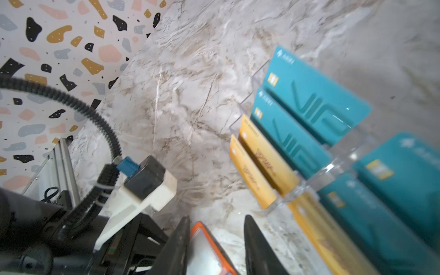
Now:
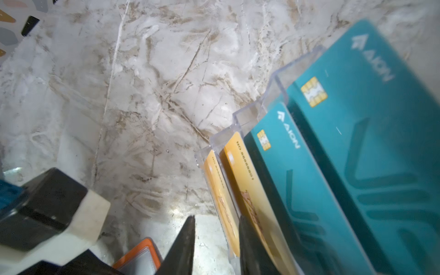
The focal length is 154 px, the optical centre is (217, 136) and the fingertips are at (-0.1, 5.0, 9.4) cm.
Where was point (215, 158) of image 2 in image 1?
[236, 140]
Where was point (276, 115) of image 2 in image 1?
[259, 95]
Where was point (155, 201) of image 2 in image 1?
[198, 192]
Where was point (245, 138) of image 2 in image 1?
[249, 117]
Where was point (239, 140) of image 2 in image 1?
[245, 118]
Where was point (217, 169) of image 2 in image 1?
[239, 147]
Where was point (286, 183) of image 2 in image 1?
[274, 127]
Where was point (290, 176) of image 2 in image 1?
[274, 122]
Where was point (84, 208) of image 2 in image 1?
[165, 176]
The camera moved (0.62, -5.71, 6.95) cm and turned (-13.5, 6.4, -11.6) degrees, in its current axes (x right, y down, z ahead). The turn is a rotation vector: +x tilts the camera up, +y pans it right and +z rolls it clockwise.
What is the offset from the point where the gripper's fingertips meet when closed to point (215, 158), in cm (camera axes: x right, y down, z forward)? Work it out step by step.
Match in image 1: (236, 140)
Lens distortion: small
Without the rotation = (236, 140) rotated by (13.5, -6.4, 11.6) degrees = (221, 106)
Disparity in y = 106 - 158 = -52 px
Pixels from centre = 106 - 136 = -30 px
Depth = (focal length * move down - pixels from centre * move ahead) / disparity = (154 * (-5.71) - (-30) * 6.95) / (-52) = (-879.34 - (-208.5)) / (-52) = -670.84 / (-52) = 12.9 cm
Right of the camera: about -0.1 cm
Down from the camera: about 1.7 cm
Offset = (right, down, depth) - fingertips = (-0.1, 1.7, 12.9) - (-0.1, 5.0, 9.4) = (0.0, -3.3, 3.5) cm
Is that point where the fingertips would close? no
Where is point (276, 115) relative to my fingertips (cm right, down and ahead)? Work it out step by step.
Match in image 1: (259, 95)
Lens distortion: small, but non-square pixels can throw off triangulation
Depth by eye: about 7.9 cm
Right of the camera = (x - centre x) * depth / focal length = (276 - 217) * 7.9 / 154 = 3.0 cm
Down from the camera = (y - centre y) * depth / focal length = (115 - 136) * 7.9 / 154 = -1.1 cm
Offset = (right, down, depth) - fingertips = (3.0, -1.1, 7.9) - (-0.1, 5.0, 9.4) = (3.1, -6.1, -1.5) cm
Is that point where the fingertips would close? no
